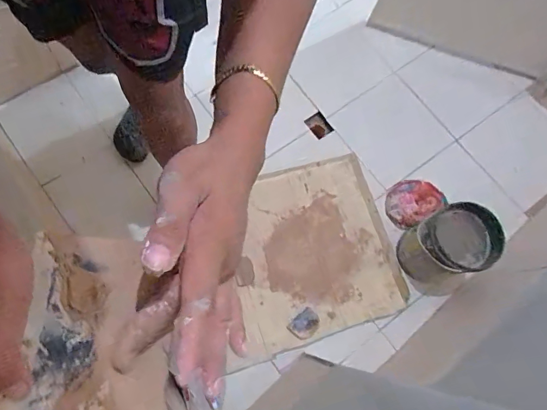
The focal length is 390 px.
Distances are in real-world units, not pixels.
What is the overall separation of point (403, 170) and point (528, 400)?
715mm

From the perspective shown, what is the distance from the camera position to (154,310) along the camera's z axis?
232 mm

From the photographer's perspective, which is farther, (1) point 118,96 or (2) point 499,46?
(2) point 499,46

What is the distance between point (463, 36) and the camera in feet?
6.40

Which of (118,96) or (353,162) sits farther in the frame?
(353,162)

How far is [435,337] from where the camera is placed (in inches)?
42.47

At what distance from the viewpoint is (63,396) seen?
0.20m

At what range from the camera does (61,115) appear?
1.15 m

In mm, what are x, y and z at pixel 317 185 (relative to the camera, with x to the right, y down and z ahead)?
(130, -51, 1255)

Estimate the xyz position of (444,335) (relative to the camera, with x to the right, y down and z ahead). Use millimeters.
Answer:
(449, 355, 1070)

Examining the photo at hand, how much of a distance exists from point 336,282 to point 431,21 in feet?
4.84

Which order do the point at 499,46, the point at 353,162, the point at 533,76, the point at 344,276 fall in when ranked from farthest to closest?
the point at 499,46
the point at 533,76
the point at 353,162
the point at 344,276

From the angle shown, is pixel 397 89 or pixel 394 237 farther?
pixel 397 89

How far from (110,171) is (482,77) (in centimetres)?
136.4

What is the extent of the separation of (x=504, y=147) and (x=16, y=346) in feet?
5.17

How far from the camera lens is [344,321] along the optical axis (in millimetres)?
1099

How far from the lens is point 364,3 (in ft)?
4.66

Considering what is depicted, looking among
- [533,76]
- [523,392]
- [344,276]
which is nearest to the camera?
[523,392]

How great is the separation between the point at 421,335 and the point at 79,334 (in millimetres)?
1065

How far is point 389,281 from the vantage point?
1.17 m

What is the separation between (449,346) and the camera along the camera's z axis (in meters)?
1.05

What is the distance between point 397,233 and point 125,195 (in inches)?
33.40

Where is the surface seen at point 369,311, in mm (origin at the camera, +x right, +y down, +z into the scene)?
(268, 312, 1125)
